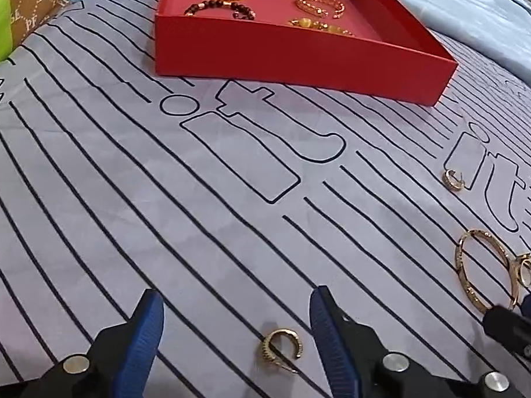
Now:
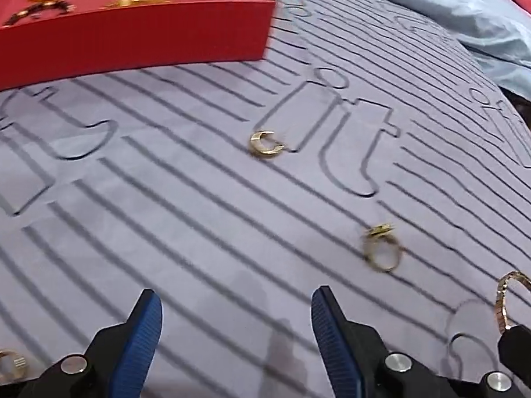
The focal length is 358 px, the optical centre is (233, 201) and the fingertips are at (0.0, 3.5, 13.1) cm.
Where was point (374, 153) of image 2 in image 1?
[513, 199]
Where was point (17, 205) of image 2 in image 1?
[271, 194]
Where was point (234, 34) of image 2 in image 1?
[422, 83]
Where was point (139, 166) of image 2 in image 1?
[374, 179]
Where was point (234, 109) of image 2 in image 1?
[426, 146]
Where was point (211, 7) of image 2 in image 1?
[405, 54]
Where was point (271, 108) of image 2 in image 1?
[449, 151]
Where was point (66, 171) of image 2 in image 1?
[311, 171]
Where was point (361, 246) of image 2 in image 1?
[512, 267]
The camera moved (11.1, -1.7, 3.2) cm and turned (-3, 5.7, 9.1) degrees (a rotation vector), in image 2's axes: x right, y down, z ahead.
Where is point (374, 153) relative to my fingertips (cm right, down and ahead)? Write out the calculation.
In image 1: (513, 199)
Lens distortion: too large to triangulate
Depth by eye ≈ 21.3 cm
Right of the camera ≈ 8.9 cm
Down from the camera ≈ -3.1 cm
Offset = (right, down, depth) - fingertips = (8.9, -3.1, 21.3) - (0.0, 3.5, 13.1) = (8.9, -6.6, 8.2) cm
If I closed now, would that point be between the fingertips? no
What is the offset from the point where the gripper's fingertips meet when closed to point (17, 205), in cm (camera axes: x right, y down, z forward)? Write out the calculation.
In image 1: (271, 194)
Lens distortion: too large to triangulate
Depth by eye ≈ 16.0 cm
Right of the camera ≈ -11.1 cm
Down from the camera ≈ 0.2 cm
Offset = (right, down, depth) - fingertips = (-11.1, 0.2, 16.0) - (0.0, 3.5, 13.1) = (-11.1, -3.3, 2.9) cm
If I closed now, would that point be between the fingertips? no
